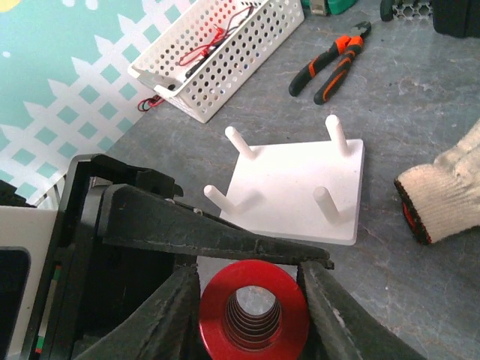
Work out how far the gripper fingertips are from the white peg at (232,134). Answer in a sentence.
The distance separating the white peg at (232,134) from the fingertips is 25.9 centimetres.

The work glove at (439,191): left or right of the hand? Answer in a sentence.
Compared with the jaws, the work glove at (439,191) is off to the right.

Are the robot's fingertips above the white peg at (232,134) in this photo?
No.

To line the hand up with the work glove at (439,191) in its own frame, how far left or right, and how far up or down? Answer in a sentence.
The alignment correction needed for the work glove at (439,191) in the tool frame is 17.1 centimetres to the right and 5.1 centimetres down.

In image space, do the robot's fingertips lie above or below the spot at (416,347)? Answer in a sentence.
In the picture, the robot's fingertips are above the spot at (416,347).

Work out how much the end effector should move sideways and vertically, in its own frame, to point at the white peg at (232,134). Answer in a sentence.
The in-plane displacement from the gripper axis to the white peg at (232,134) amounts to 1.2 centimetres to the left and 3.5 centimetres down.

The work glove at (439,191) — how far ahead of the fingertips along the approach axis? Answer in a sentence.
Along the gripper's pointing direction, the work glove at (439,191) lies ahead of the fingertips by 15.2 centimetres.

